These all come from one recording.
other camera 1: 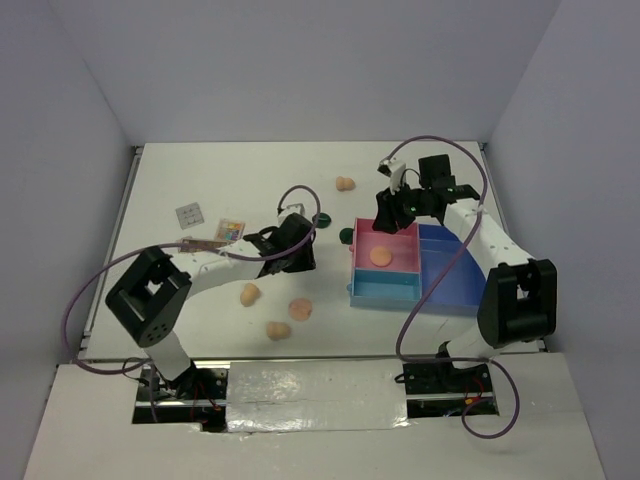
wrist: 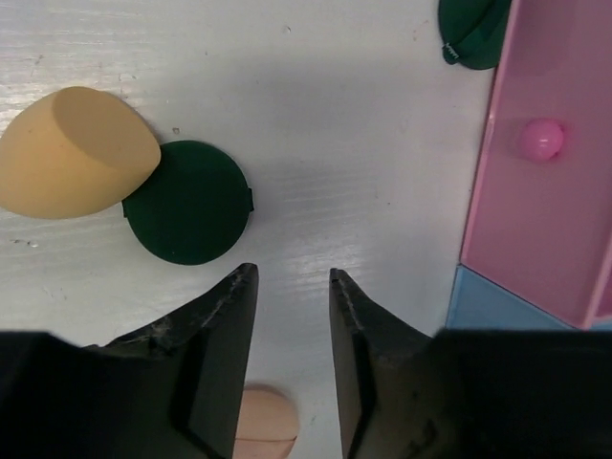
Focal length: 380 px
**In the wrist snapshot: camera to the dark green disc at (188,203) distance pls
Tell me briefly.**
Close to 15.9 centimeters.

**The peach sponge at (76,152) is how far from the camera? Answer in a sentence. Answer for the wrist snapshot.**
I'd say 11.4 centimeters.

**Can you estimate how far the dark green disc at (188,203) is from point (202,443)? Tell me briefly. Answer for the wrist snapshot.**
About 10.1 centimeters.

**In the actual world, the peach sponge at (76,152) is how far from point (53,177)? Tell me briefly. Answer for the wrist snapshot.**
1.1 centimeters or so.

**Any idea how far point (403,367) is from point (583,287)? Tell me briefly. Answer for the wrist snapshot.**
Roughly 15.0 centimeters.

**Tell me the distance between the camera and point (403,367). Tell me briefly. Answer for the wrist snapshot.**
About 4.3 centimeters.

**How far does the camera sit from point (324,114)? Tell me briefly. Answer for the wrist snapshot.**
Looks like 17.4 centimeters.

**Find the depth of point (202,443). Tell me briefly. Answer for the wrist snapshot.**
Roughly 8.0 centimeters.

